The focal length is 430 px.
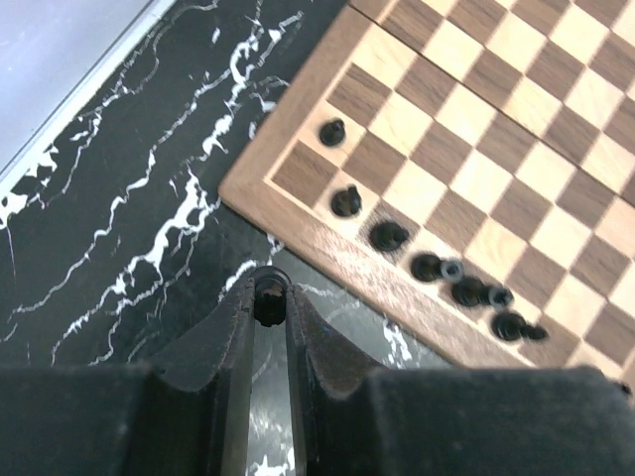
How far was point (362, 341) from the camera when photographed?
11.20 inches

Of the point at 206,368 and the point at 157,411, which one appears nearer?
the point at 157,411

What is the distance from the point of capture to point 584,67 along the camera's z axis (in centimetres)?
28.8

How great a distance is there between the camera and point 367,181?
0.264m

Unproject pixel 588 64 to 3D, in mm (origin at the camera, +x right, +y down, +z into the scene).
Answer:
(172, -110, 289)

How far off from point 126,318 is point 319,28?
0.759ft

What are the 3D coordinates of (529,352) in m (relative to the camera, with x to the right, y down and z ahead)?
(0.129, 0.070, 0.274)

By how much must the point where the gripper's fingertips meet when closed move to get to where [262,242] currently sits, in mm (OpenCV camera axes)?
(-19, -16, 130)

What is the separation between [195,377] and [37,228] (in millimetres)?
249

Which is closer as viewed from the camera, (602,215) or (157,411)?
(157,411)

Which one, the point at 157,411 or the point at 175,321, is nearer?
the point at 157,411

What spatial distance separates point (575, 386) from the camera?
0.115 feet

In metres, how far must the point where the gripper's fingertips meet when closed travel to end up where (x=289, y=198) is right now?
0.117

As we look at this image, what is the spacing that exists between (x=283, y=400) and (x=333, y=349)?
0.672 feet

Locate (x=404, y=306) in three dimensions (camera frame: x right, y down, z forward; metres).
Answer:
(0.052, 0.042, 0.264)

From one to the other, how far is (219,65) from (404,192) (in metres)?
0.146

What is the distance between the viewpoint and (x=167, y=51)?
0.904ft

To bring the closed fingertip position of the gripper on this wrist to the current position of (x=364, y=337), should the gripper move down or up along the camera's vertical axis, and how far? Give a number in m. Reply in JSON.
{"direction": "down", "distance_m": 0.046}

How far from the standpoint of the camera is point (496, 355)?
0.888 ft

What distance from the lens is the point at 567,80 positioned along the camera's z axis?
286 millimetres

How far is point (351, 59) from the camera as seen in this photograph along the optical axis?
26.6 centimetres

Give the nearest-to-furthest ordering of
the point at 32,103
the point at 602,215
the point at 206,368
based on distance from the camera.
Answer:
the point at 206,368 < the point at 32,103 < the point at 602,215

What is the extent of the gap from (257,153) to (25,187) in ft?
0.502

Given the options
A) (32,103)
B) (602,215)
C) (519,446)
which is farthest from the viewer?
(602,215)

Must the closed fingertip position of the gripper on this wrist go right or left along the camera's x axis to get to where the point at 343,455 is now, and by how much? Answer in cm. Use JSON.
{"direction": "right", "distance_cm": 2.0}

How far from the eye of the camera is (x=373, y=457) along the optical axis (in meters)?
0.036

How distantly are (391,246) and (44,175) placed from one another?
0.224 m
